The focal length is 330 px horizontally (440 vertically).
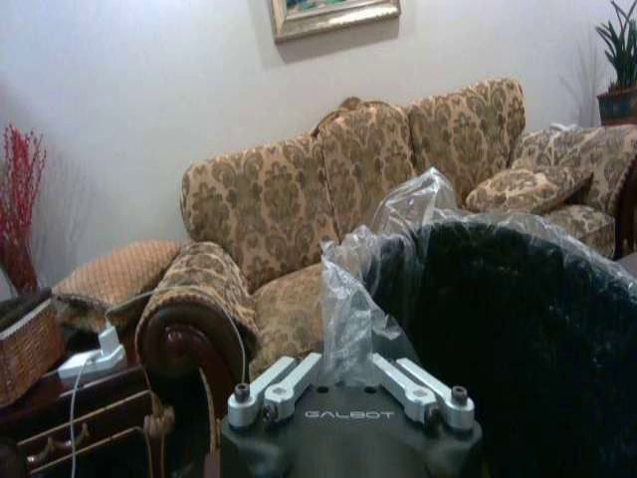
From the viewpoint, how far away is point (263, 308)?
4.696 ft

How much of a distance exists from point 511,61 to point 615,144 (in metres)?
1.017

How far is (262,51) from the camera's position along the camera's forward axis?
1.861 m

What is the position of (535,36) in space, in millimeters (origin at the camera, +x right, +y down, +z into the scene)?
(1518, -1085, 2279)

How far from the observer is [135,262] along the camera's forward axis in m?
1.488

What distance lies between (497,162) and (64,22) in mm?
2390

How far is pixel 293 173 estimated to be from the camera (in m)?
1.706

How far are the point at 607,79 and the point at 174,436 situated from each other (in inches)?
132.95

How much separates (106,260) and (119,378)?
57.0 cm

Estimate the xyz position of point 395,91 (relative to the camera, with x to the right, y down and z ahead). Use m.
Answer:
(0.476, -0.724, 2.089)

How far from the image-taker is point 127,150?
5.791ft

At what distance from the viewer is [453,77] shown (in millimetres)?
2171

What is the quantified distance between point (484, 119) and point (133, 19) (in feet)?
6.476

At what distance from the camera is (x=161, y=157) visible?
180.8cm

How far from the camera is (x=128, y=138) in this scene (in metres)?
1.759

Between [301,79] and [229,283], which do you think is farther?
[301,79]

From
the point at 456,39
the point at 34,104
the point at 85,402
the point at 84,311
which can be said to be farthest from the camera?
the point at 456,39

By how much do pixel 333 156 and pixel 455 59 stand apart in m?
1.077

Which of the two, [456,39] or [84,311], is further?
[456,39]

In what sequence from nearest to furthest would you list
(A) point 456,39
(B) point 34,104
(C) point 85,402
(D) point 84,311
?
(C) point 85,402 → (D) point 84,311 → (B) point 34,104 → (A) point 456,39

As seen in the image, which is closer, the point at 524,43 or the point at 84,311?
the point at 84,311

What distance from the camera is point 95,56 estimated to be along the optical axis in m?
1.671

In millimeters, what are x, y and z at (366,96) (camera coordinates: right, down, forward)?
(284, -685, 2046)
